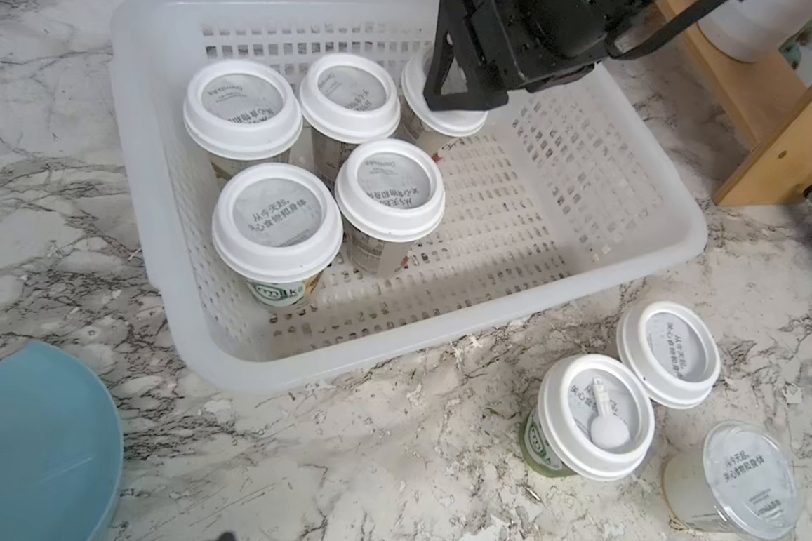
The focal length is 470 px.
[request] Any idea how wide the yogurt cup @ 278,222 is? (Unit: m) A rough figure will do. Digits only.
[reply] 0.07
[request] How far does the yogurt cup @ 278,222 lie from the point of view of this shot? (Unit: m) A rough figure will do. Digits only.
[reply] 0.26
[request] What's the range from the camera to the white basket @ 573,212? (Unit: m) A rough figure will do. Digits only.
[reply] 0.41
